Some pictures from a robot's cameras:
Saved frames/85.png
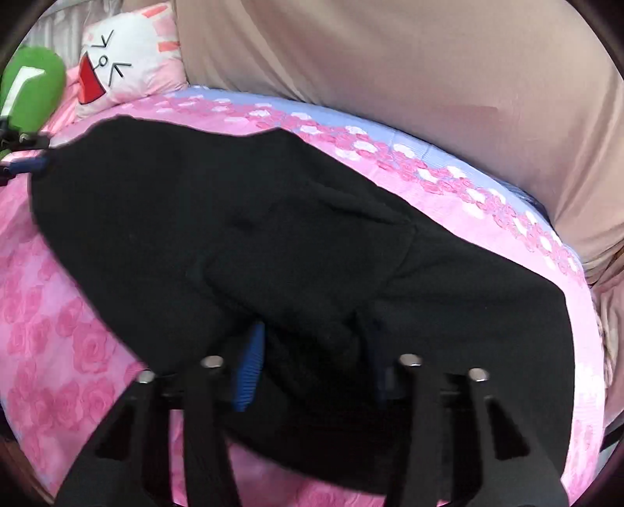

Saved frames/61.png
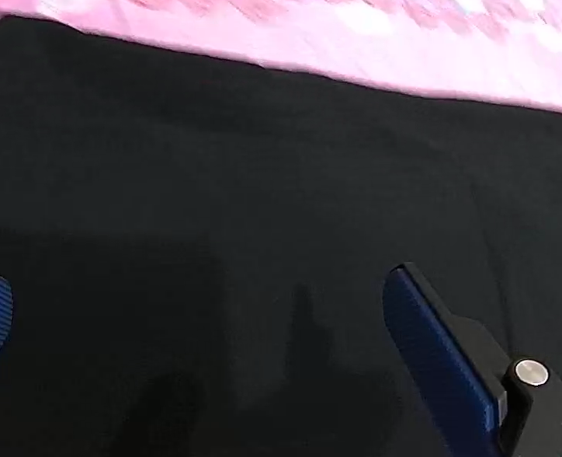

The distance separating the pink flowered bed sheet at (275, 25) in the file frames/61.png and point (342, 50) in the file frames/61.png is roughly 4.6 centimetres.
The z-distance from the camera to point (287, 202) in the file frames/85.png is 17.2 centimetres.
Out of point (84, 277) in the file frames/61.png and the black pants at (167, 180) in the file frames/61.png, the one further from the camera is the black pants at (167, 180) in the file frames/61.png.
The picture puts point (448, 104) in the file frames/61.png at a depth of 25.9 centimetres.
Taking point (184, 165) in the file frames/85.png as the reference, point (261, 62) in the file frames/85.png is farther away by 22.7 centimetres.
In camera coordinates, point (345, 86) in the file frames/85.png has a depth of 38.2 centimetres.
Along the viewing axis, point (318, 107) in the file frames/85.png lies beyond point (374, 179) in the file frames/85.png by 16.4 centimetres.
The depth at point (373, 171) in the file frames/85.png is 28.6 centimetres.
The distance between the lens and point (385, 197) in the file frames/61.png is 20.7 centimetres.
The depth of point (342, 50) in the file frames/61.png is 28.9 centimetres.
